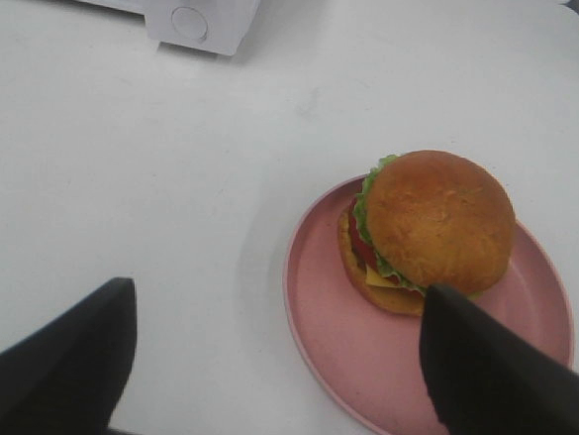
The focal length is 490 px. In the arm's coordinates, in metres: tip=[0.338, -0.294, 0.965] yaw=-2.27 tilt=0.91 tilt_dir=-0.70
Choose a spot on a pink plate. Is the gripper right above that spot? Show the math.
Pink plate: at (329, 329)
Going straight down, the gripper lands at: (278, 421)
Error right in the picture ≈ 0.034 m
Error up in the picture ≈ 0.057 m
Picture right, in the arm's axes = (cos(yaw), sin(yaw)) = (cos(-2.27), sin(-2.27)) = (-0.644, -0.765)
Picture up, in the arm's axes = (-sin(yaw), cos(yaw)) = (0.765, -0.644)
Move = error right * picture right + error up * picture up = 0.034 * (-0.644, -0.765) + 0.057 * (0.765, -0.644) = (0.022, -0.063) m
Target = tip + move = (0.338, -0.294) + (0.022, -0.063) = (0.360, -0.357) m
Length of the move = sqrt(0.022^2 + (-0.063)^2) = 0.067 m
Lined up (within 0.02 m)? 0.067 >= 0.02, so no
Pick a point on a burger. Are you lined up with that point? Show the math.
Burger: at (434, 226)
Going straight down, the gripper lands at: (278, 421)
Error right in the picture ≈ 0.093 m
Error up in the picture ≈ 0.099 m
Picture right, in the arm's axes = (cos(yaw), sin(yaw)) = (cos(-2.27), sin(-2.27)) = (-0.644, -0.765)
Picture up, in the arm's axes = (-sin(yaw), cos(yaw)) = (0.765, -0.644)
Move = error right * picture right + error up * picture up = 0.093 * (-0.644, -0.765) + 0.099 * (0.765, -0.644) = (0.016, -0.135) m
Target = tip + move = (0.338, -0.294) + (0.016, -0.135) = (0.354, -0.429) m
Length of the move = sqrt(0.016^2 + (-0.135)^2) = 0.136 m
Lined up (within 0.02 m)? 0.136 >= 0.02, so no
